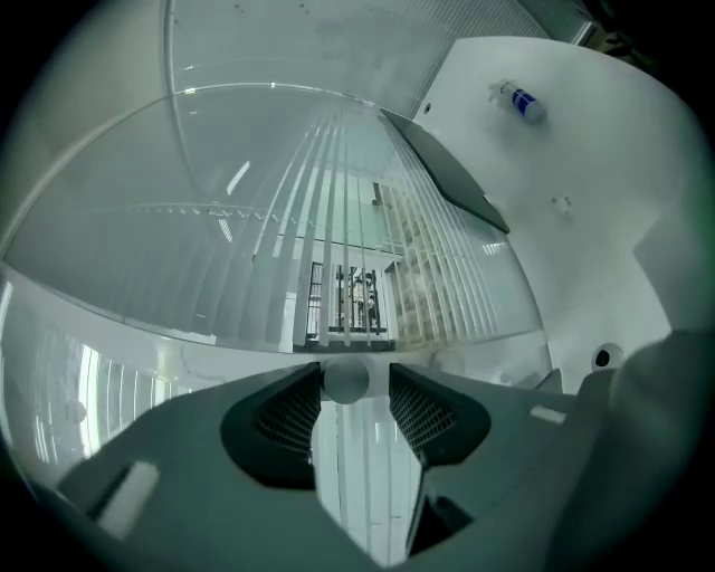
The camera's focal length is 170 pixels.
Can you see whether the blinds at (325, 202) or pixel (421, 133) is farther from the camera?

pixel (421, 133)

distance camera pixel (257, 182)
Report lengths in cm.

roughly 19.2 cm

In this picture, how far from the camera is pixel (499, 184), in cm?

roughly 33.3 cm

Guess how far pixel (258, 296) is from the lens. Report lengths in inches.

roughly 5.1 in

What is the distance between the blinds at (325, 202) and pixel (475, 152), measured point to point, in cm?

roughly 54.5 cm

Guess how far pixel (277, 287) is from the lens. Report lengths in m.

roughly 0.139 m

